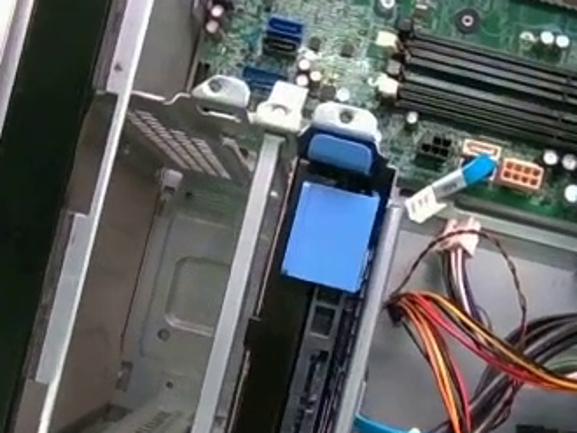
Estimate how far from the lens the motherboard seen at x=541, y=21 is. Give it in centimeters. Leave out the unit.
33.6
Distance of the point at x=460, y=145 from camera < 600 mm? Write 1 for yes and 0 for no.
1
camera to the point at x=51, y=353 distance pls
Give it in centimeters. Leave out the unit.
17.7
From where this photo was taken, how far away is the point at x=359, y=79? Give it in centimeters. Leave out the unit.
33.6
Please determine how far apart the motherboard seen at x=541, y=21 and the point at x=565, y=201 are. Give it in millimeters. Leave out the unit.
87
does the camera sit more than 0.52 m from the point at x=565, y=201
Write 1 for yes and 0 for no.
0
